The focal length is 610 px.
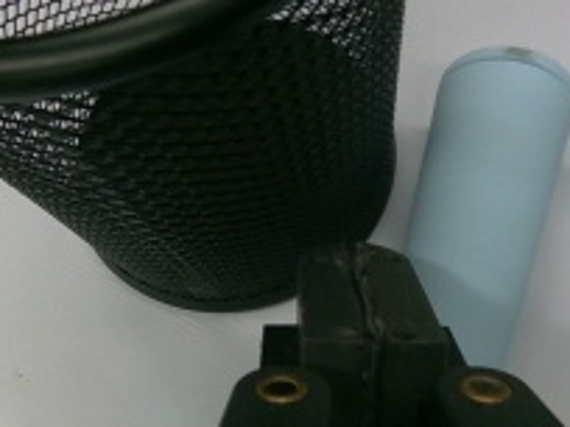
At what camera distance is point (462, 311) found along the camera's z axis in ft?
0.394

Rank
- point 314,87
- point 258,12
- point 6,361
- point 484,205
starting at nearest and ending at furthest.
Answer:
point 258,12, point 314,87, point 484,205, point 6,361

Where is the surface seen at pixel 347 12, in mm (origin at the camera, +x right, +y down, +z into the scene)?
(8, -24, 74)

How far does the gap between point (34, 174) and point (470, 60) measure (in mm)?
93

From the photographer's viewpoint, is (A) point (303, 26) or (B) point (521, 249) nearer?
(A) point (303, 26)

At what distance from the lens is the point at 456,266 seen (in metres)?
0.121

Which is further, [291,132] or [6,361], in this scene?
[6,361]

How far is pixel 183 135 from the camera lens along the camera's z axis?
7.5 cm

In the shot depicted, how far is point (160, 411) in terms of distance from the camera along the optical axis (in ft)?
0.452

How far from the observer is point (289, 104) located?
0.260 ft

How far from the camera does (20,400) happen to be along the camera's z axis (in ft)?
0.469

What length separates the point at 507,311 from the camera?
12.3 cm

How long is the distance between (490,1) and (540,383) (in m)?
0.107

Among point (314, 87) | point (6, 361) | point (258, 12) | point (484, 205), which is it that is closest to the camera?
point (258, 12)

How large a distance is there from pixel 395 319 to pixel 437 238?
5.1 centimetres

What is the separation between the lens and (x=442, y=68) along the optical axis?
0.167 meters

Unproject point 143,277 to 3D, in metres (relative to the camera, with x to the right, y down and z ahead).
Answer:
(-0.032, 0.015, 0.138)

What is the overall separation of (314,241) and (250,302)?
0.117 feet

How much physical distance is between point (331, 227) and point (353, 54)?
0.125 feet

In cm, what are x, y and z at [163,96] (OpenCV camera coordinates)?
(-1.3, -1.3, 6.7)

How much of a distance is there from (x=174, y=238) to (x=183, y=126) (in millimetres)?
33

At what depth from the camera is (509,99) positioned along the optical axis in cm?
12.6
